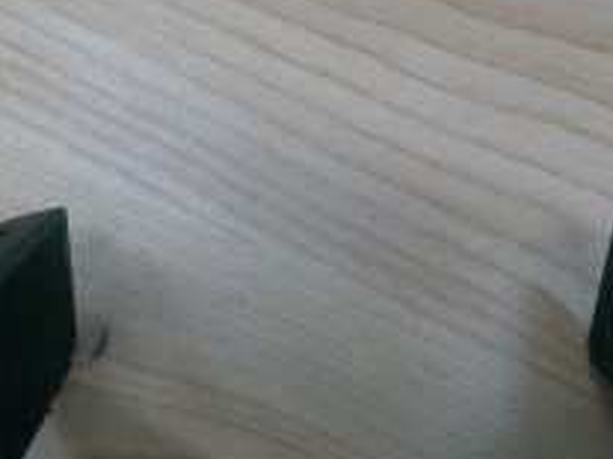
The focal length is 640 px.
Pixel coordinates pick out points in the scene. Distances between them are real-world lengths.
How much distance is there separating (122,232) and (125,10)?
0.053 m

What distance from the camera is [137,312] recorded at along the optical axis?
0.105 meters

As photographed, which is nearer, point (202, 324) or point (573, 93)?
point (202, 324)

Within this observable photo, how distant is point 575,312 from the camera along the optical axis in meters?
0.109

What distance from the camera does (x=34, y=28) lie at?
5.16 inches

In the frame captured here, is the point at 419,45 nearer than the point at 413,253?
No

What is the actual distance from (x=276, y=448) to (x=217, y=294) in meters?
0.027

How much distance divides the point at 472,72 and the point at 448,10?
17 millimetres

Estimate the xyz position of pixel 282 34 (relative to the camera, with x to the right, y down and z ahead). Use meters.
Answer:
(-0.005, -0.041, 0.133)

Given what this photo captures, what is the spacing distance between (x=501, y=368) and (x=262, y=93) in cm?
6.7

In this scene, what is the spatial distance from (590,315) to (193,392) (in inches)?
2.61

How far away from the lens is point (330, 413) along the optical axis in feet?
0.328

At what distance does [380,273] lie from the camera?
0.363 feet

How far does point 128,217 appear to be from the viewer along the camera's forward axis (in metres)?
0.113

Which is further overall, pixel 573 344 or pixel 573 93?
pixel 573 93

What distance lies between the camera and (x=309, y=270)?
4.33 inches

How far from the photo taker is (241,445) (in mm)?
97

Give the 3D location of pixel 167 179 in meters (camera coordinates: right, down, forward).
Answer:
(-0.026, -0.009, 0.117)

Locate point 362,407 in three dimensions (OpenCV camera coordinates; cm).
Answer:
(0.9, 2.8, 10.1)

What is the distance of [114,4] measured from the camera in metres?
0.135

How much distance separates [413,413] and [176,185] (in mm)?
56
